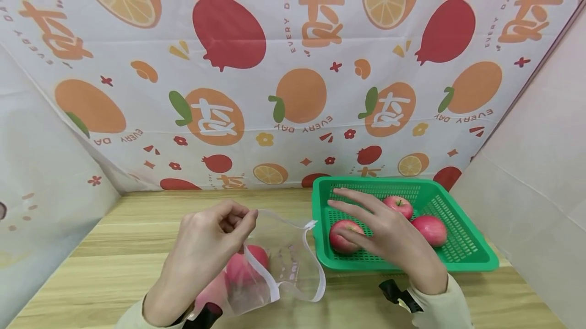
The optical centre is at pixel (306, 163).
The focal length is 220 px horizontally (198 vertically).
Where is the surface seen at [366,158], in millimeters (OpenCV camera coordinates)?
(174, -17, 631)

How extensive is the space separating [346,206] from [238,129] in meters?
0.330

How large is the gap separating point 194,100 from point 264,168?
0.254 m

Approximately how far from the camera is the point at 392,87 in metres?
0.489

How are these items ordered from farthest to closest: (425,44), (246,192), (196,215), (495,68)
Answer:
(246,192) > (495,68) > (425,44) > (196,215)

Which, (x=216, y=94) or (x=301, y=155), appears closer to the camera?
(x=216, y=94)

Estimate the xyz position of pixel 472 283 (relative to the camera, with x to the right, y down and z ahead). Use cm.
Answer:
(36.1, 29.0, 47.1)

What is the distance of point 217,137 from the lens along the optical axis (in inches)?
20.11

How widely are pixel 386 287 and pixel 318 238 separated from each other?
0.141 metres

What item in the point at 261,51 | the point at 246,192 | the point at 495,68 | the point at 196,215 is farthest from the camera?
the point at 246,192

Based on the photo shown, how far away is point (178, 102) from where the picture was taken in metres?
0.436

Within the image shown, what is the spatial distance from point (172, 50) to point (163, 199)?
45.6 centimetres

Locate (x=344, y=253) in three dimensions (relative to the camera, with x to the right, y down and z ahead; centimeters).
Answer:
(8.7, 23.0, 49.9)

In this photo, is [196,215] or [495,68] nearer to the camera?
[196,215]

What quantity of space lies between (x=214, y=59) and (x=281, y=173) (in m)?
0.348

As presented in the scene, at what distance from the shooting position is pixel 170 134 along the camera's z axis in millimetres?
494

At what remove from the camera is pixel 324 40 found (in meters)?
0.389

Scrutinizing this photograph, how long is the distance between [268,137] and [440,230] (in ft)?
1.533

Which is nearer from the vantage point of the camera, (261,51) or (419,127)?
(261,51)

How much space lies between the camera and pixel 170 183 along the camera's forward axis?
2.031 ft

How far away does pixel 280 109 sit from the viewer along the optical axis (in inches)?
18.62

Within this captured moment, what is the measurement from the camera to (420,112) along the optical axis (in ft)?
1.813

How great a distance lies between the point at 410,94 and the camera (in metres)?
0.512
